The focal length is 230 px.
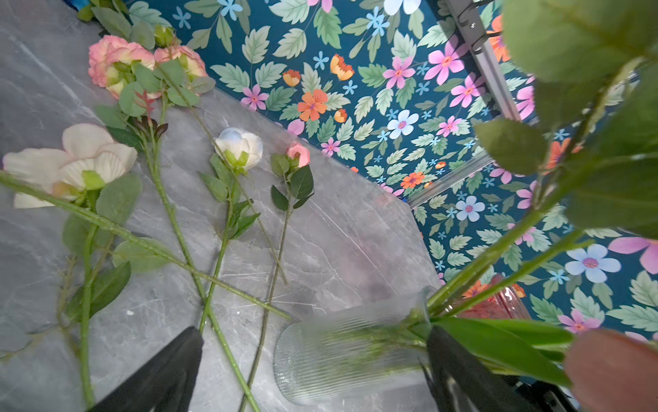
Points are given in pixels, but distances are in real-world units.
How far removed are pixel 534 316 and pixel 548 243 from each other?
7.76 inches

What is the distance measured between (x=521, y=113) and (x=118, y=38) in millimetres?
959

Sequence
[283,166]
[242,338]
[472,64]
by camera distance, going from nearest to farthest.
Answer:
[242,338] < [283,166] < [472,64]

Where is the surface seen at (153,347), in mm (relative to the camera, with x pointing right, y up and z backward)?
(-155, -123, -215)

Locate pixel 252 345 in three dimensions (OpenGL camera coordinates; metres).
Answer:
(-0.079, -0.155, -0.276)

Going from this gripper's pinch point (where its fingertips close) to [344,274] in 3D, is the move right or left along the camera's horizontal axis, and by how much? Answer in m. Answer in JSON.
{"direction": "right", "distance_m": 0.051}

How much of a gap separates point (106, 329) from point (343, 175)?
54.9 cm

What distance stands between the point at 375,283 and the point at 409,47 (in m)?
0.482

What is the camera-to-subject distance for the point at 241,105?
0.490 m

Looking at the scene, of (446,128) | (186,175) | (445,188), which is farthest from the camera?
(445,188)

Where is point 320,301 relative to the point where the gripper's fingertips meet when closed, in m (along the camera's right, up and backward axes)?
(0.003, -0.094, -0.283)

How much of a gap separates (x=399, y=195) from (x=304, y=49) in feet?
2.071

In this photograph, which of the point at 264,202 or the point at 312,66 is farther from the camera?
the point at 312,66

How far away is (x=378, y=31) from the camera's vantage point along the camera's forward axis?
1.489 ft

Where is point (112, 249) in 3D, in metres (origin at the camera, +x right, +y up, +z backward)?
(-0.205, -0.039, -0.228)

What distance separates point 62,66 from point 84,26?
0.314ft

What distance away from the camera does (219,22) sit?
0.403m

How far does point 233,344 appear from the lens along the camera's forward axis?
0.863ft

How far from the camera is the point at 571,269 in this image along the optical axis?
2.016 ft

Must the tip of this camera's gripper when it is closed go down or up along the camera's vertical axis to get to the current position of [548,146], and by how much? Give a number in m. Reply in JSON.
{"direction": "up", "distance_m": 0.087}

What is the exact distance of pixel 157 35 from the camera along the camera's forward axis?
34.7 cm

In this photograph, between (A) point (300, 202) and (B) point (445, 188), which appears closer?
(A) point (300, 202)

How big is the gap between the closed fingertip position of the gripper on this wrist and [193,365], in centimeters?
4.9

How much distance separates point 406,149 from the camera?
2.367ft

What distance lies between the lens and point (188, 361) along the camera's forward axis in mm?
84

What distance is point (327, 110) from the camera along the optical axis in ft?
1.872

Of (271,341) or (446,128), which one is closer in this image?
(271,341)
